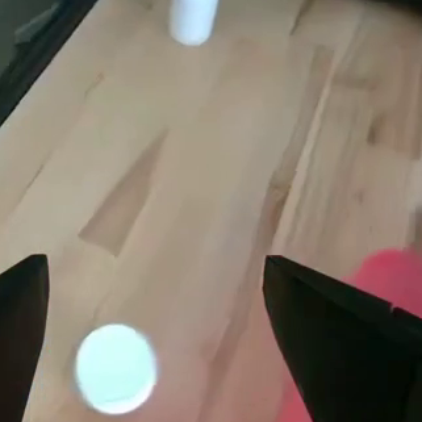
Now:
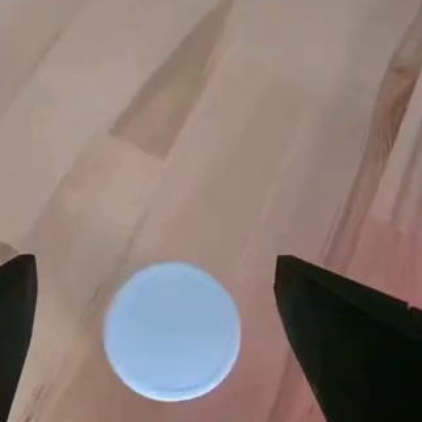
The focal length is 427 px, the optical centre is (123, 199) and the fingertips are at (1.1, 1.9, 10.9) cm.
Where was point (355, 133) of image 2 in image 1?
[248, 232]
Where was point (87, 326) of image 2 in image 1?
[66, 374]
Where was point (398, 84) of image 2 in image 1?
[276, 196]
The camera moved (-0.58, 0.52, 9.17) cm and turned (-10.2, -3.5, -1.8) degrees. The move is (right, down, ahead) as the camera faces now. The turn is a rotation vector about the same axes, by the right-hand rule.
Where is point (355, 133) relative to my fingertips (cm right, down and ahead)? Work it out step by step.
Same point in image 1: (248, 232)
Lens distortion: small
Corrected for the turn = (248, 232) rotated by (10.2, 3.5, 1.8) degrees = (277, 160)
Disparity in x = 277 − 355 = -78 px
Pixels from centre = 277 − 123 = 154 px
Depth = (focal length × move right − pixels from centre × move ahead) / disparity = (427 × (-0.58) − 154 × 9.17) / (-78) = (-247.66 − 1412.18) / (-78) = -1659.84 / (-78) = 21.3 cm
Right of the camera = (x − centre x) × depth / focal length = (355 − 123) × 21.3 / 427 = 11.6 cm
Down from the camera = (y − centre y) × depth / focal length = (133 − 199) × 21.3 / 427 = -3.3 cm
From the fingertips = (right, down, depth) − fingertips = (11.6, -3.3, 21.3) − (1.1, 1.9, 10.9) = (10.5, -5.2, 10.4) cm
Between the fingers? no
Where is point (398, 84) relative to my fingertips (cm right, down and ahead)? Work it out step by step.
Same point in image 1: (276, 196)
Lens distortion: small
Corrected for the turn = (276, 196) rotated by (10.2, 3.5, 1.8) degrees = (310, 124)
Disparity in x = 310 − 398 = -88 px
Pixels from centre = 310 − 123 = 187 px
Depth = (focal length × move right − pixels from centre × move ahead) / disparity = (427 × (-0.58) − 187 × 9.17) / (-88) = (-247.66 − 1714.79) / (-88) = -1962.45 / (-88) = 22.3 cm
Right of the camera ≈ 14.6 cm
Down from the camera ≈ -6.0 cm
From the fingertips = (right, down, depth) − fingertips = (14.6, -6.0, 22.3) − (1.1, 1.9, 10.9) = (13.5, -7.9, 11.4) cm
Between the fingers? no
